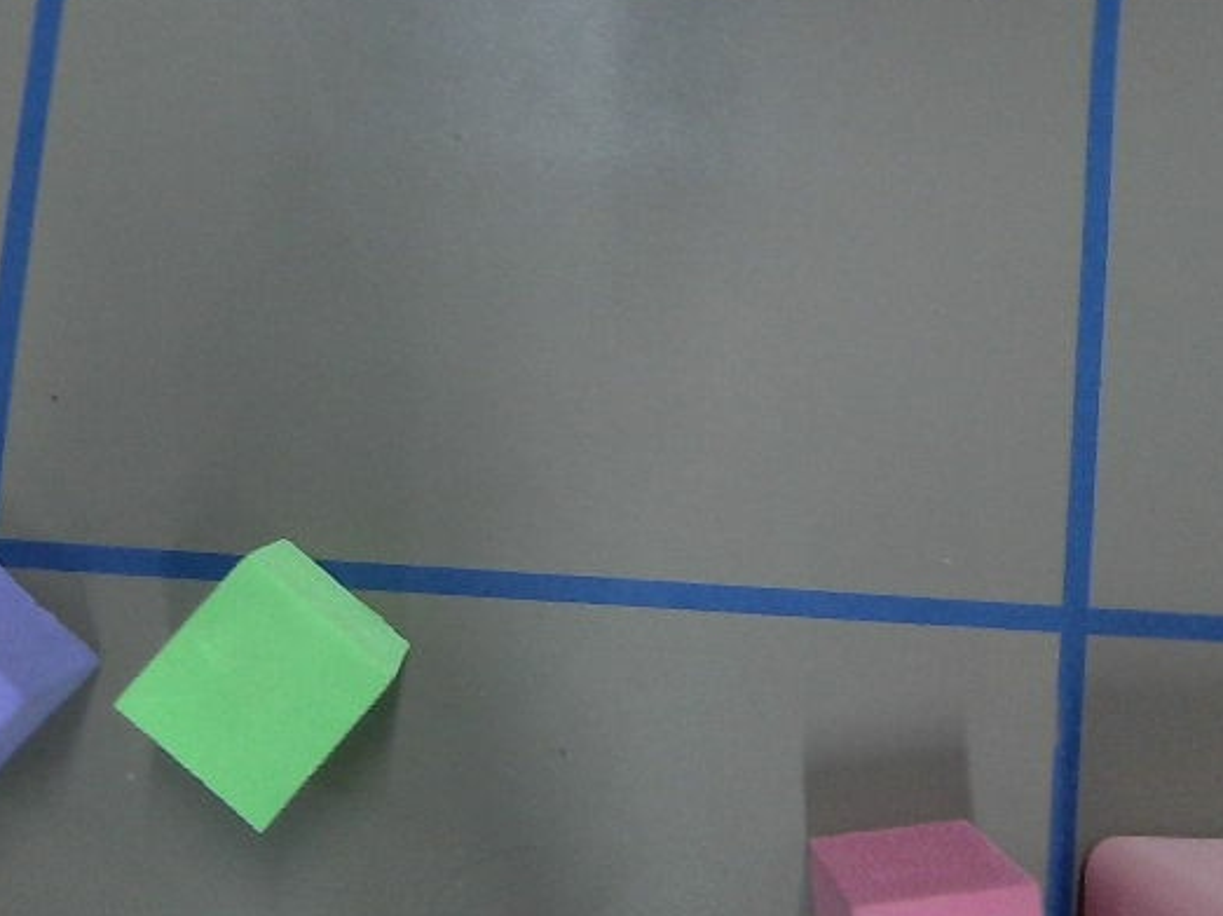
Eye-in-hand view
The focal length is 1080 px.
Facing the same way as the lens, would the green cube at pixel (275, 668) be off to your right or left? left
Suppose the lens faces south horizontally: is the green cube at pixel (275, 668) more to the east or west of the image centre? east
